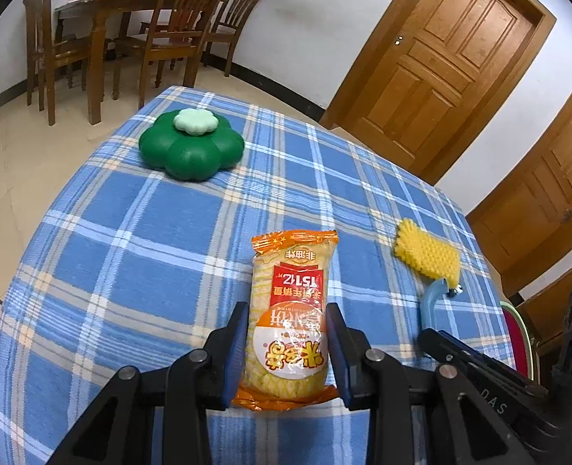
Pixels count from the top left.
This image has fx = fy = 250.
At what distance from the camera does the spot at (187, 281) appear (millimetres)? about 140 mm
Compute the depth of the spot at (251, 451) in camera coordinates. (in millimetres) about 91 mm
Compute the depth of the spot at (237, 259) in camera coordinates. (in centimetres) about 16.4 cm
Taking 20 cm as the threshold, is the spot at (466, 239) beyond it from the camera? yes
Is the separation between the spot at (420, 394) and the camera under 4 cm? no
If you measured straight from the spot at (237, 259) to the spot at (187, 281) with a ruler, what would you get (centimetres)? about 3.8 cm
